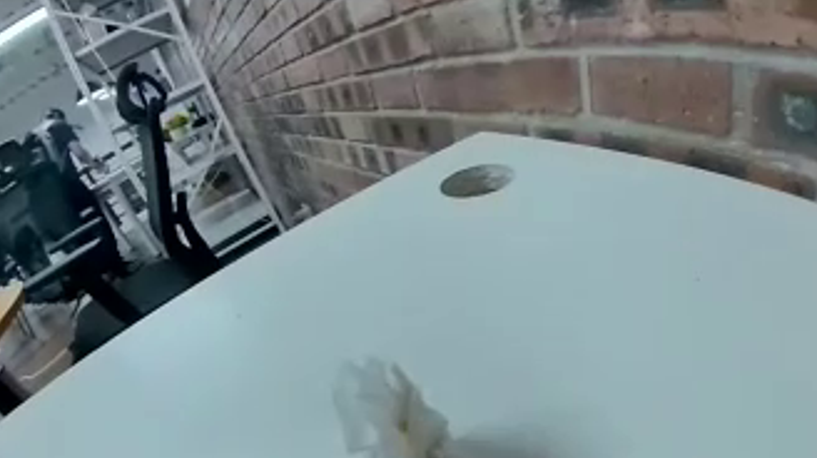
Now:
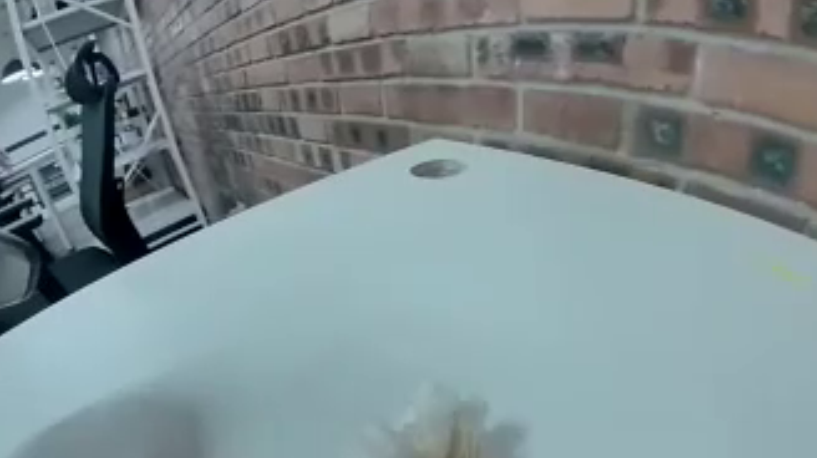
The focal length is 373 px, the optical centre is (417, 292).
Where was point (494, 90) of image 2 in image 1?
[548, 63]
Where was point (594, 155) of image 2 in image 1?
[695, 146]
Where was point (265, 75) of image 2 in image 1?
[301, 75]
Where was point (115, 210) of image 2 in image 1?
[175, 227]
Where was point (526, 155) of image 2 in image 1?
[597, 149]
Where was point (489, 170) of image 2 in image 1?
[543, 172]
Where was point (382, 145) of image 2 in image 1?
[425, 143]
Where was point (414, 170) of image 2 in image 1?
[447, 183]
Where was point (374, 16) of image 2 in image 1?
out of view
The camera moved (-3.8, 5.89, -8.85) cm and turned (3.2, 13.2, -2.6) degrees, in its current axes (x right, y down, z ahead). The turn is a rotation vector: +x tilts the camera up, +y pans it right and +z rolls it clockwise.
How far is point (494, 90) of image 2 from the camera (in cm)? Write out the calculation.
In image 1: (548, 63)
Lens distortion: too large to triangulate
Depth by eye ≈ 39.5 cm
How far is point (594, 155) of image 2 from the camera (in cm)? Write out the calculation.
In image 1: (695, 146)
Lens distortion: too large to triangulate
Depth by eye ≈ 34.9 cm
